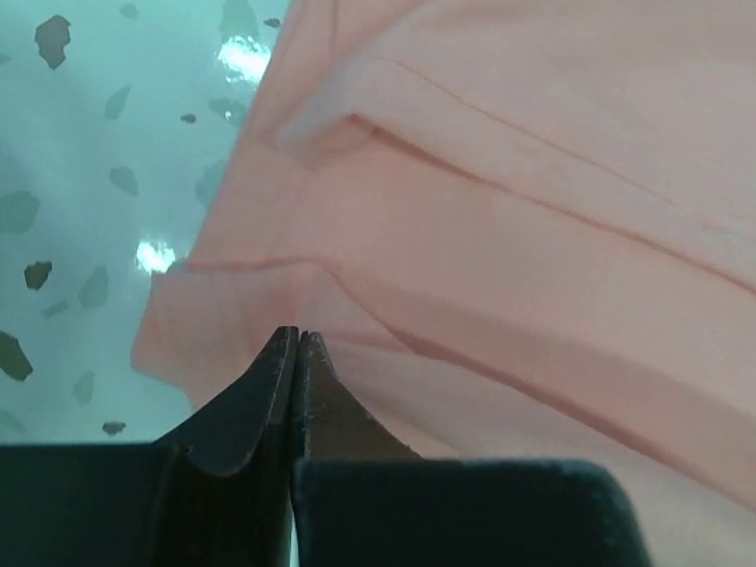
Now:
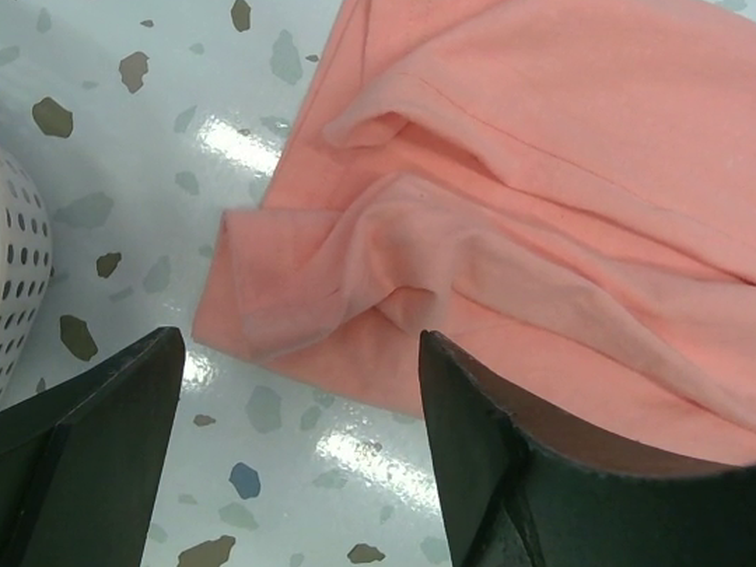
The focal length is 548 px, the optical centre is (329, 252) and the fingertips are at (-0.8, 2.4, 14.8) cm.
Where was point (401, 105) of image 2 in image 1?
[369, 107]
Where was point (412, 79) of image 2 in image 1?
[389, 65]
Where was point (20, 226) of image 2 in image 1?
out of view
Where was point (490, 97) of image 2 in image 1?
[496, 79]
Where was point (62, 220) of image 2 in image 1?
out of view
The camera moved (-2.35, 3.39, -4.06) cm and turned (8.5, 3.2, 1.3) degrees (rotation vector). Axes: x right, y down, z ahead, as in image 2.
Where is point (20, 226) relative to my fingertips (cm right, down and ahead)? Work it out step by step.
Same point in image 1: out of view, so can't triangulate
Depth by eye ~ 18.2 cm
Right of the camera = (x - centre x) * depth / focal length = (20 - 329) * 18.2 / 548 = -10.3 cm
Down from the camera = (y - centre y) * depth / focal length = (226 - 252) * 18.2 / 548 = -0.9 cm
Offset = (right, down, depth) - fingertips = (-10.3, -0.9, 18.2) - (-0.8, 2.4, 14.8) = (-9.5, -3.3, 3.4) cm
Between the fingers? no
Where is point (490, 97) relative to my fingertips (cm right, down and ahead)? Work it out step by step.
Same point in image 1: (496, 79)
Lens distortion: small
Corrected for the turn = (496, 79) rotated by (-8.5, -3.2, -1.3) degrees = (455, 164)
Parallax in y = 164 - 97 = 67 px
Pixels from centre = 164 - 252 = -88 px
Depth = (focal length * move down - pixels from centre * move ahead) / parallax = (548 * 3.39 - (-88) * (-4.06)) / 67 = (1857.72 - 357.28) / 67 = 1500.44 / 67 = 22.4 cm
Right of the camera = (x - centre x) * depth / focal length = (490 - 329) * 22.4 / 548 = 6.6 cm
Down from the camera = (y - centre y) * depth / focal length = (97 - 252) * 22.4 / 548 = -6.3 cm
Offset = (right, down, depth) - fingertips = (6.6, -6.3, 22.4) - (-0.8, 2.4, 14.8) = (7.4, -8.7, 7.6) cm
Between the fingers? no
